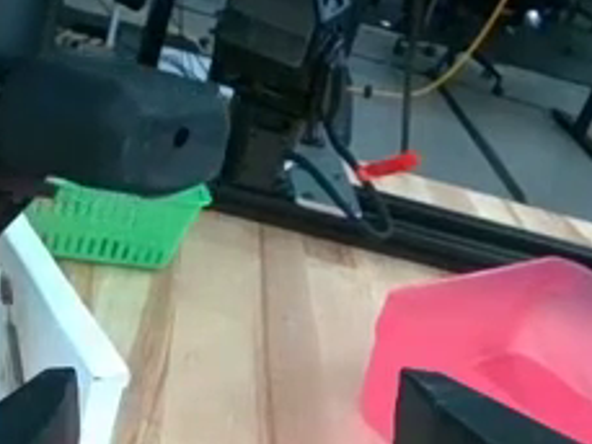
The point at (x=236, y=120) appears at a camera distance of 23.5 inches.
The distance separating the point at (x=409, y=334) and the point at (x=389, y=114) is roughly 132.5 inches.
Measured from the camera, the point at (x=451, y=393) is 3.9 inches away.
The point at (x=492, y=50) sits 186.7 inches from the camera.
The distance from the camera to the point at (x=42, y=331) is 11.9 inches.
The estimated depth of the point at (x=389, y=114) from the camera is 147.2 inches.
